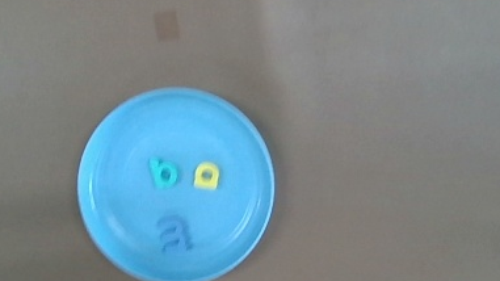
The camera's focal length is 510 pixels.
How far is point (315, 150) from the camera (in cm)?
52.8
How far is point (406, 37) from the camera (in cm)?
51.9
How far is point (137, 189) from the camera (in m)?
0.529
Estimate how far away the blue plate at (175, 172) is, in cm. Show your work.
Physical span ≈ 19.7 cm
Edge pixels: (78, 187), (273, 187)
Apparent span = 273 - 78 = 195 px
Depth = focal length × physical span / apparent span = 510 × 19.7 / 195 = 51.5 cm
